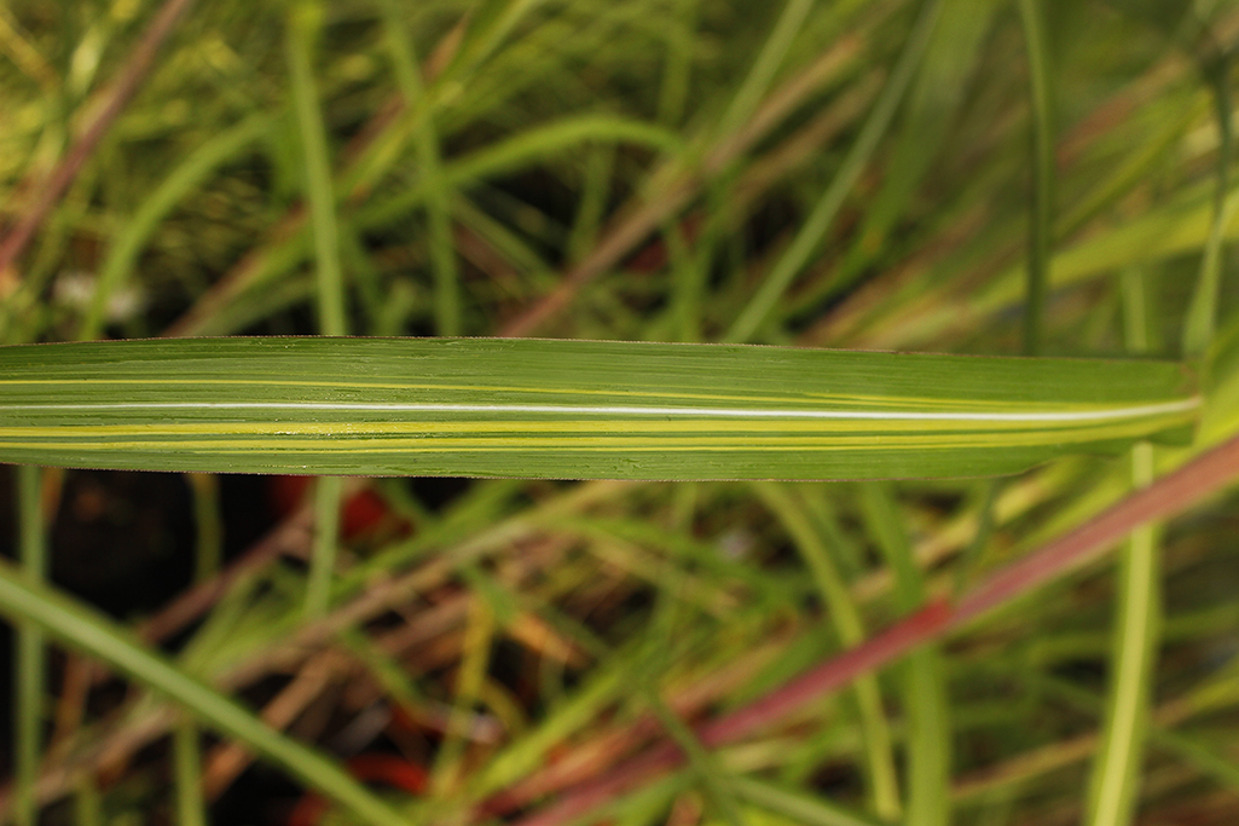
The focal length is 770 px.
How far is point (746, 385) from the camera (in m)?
0.08
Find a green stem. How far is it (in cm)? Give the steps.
Pixel: (1219, 226)
Edges: (1198, 354), (1228, 57)
Size in pixels = sqrt((1228 - 1198)^2 + (354 - 57)^2) = 299 px
Actual size ≈ 4.3 cm
Depth = focal length * actual size / size in pixels = 770 * 4.3 / 299 = 11.1 cm
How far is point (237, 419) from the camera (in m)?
0.07
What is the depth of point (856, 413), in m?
0.08
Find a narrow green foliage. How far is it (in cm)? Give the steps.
Pixel: (1129, 631)
Edges: (1122, 825), (1140, 275)
Size in pixels = sqrt((1140 - 1122)^2 + (825 - 275)^2) = 550 px
Actual size ≈ 8.9 cm
Depth = focal length * actual size / size in pixels = 770 * 8.9 / 550 = 12.5 cm
